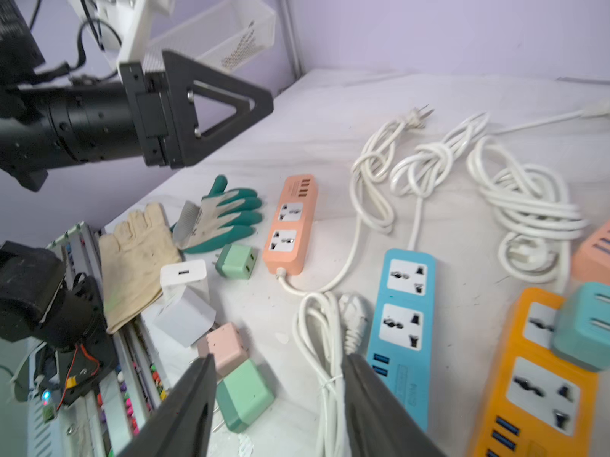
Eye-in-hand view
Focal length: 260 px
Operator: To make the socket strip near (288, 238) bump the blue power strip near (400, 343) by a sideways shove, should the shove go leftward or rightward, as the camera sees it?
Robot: rightward
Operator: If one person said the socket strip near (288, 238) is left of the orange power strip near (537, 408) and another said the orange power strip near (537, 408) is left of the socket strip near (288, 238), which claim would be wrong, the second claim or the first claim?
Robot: the second claim
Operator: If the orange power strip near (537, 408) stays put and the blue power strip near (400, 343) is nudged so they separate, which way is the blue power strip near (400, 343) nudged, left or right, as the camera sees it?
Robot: left
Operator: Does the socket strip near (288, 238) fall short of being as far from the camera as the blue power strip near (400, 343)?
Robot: no
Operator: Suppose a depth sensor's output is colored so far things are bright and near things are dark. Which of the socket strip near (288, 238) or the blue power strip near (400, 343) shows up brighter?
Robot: the socket strip
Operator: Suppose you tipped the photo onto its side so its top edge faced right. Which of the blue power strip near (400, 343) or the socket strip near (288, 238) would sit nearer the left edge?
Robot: the blue power strip
